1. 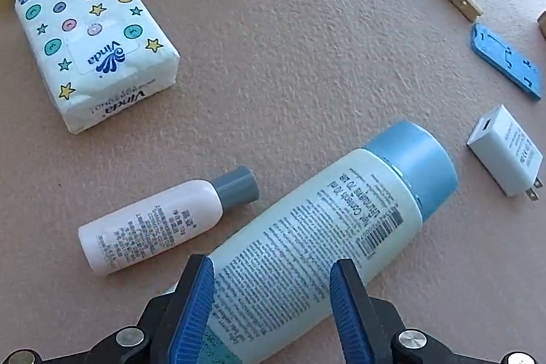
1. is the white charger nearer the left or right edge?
right
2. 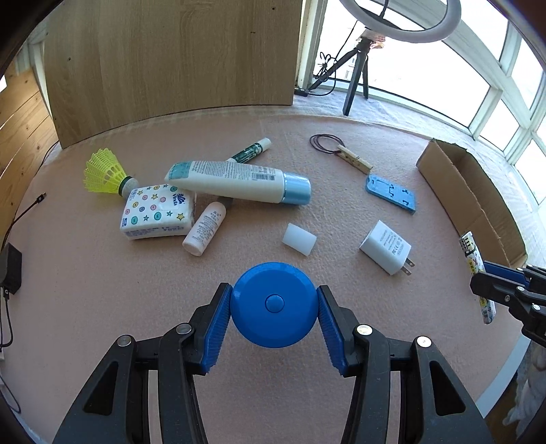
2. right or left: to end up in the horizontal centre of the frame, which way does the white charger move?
left
